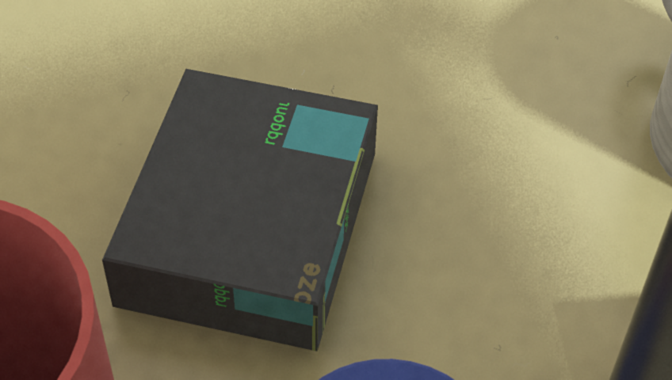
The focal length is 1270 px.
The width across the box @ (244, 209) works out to 8.0 centimeters.
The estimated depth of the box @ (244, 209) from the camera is 44.2 centimeters.
